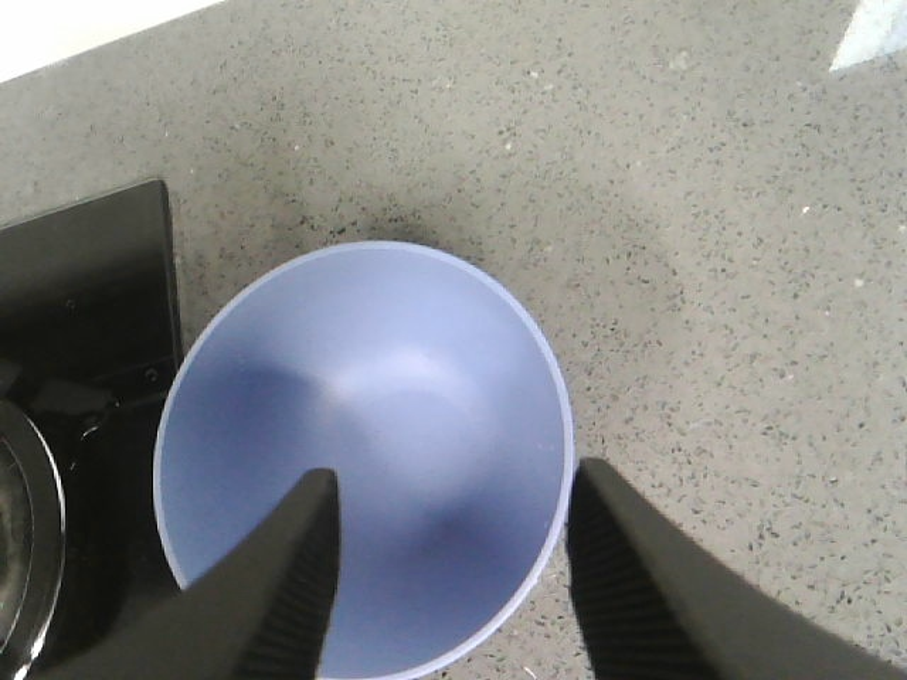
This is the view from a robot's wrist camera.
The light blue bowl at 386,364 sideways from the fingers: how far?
Something like 31 millimetres left.
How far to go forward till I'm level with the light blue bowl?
Estimated 187 millimetres.
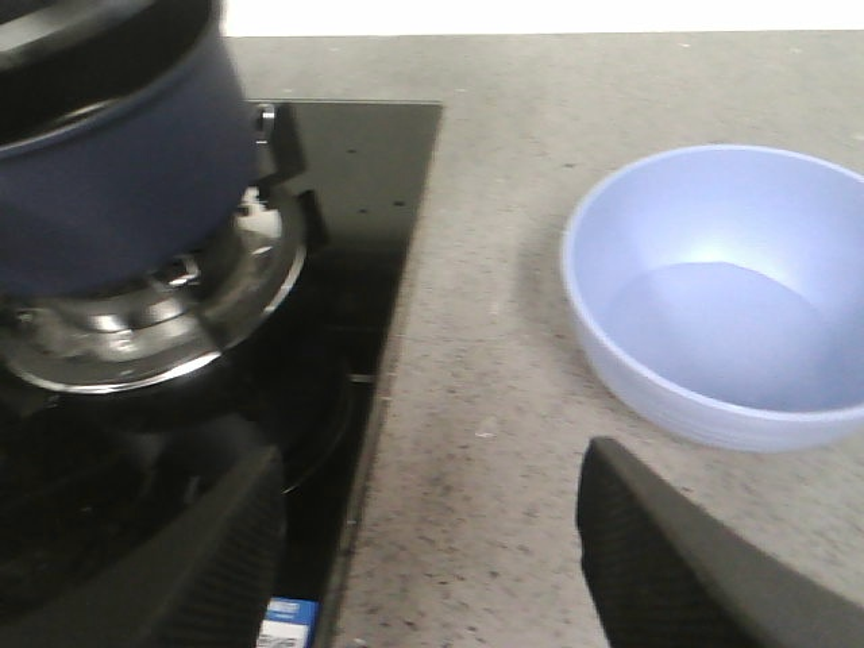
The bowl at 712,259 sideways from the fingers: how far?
Something like 146 millimetres right.
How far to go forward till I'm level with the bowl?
Estimated 234 millimetres.
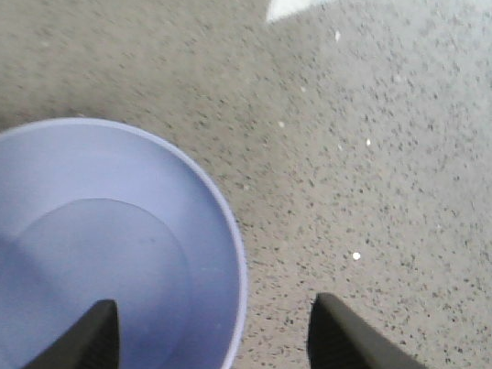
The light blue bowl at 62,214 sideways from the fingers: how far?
Something like 87 millimetres left.
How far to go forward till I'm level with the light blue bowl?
Estimated 141 millimetres.
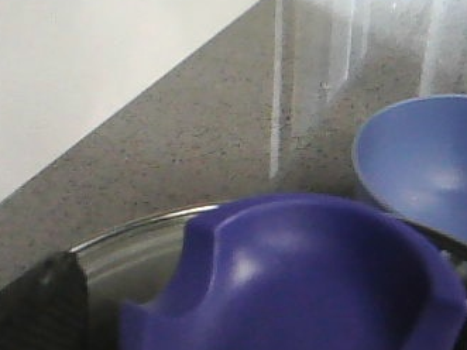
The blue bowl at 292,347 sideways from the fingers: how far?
Something like 6 millimetres left.
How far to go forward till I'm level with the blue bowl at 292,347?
Estimated 8 millimetres.
